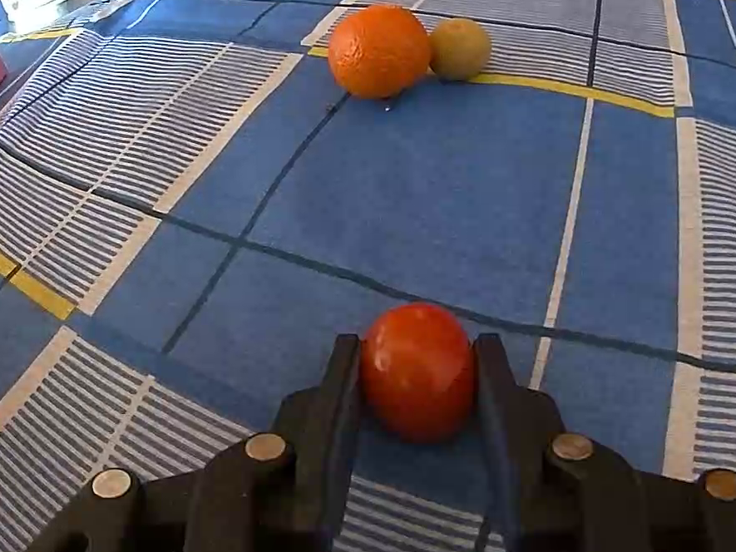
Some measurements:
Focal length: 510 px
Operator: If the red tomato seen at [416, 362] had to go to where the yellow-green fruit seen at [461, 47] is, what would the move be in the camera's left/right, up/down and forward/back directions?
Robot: Right 1.8 centimetres, up 9.7 centimetres and forward 9.1 centimetres
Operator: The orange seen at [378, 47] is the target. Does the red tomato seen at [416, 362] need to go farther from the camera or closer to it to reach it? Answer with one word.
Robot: Farther
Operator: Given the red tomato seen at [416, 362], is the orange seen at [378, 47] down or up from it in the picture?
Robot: Up
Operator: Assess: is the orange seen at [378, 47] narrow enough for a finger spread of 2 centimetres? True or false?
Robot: False
